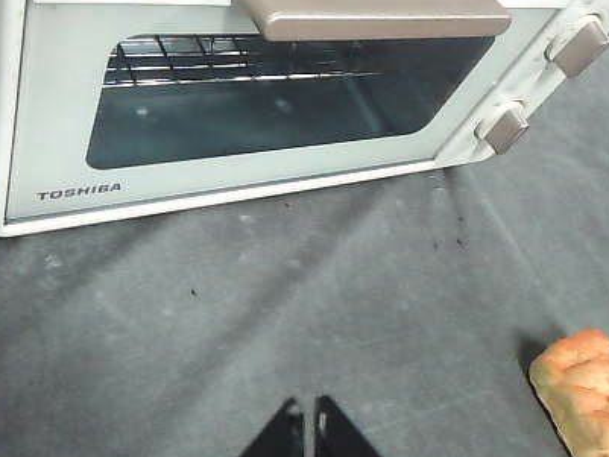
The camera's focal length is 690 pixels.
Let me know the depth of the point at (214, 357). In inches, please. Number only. 15.0
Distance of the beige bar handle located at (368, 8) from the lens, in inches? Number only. 11.0
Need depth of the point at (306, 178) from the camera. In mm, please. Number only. 443
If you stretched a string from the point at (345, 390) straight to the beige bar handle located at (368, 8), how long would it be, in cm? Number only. 22.0
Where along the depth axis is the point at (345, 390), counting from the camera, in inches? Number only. 15.8
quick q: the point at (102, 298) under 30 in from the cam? yes
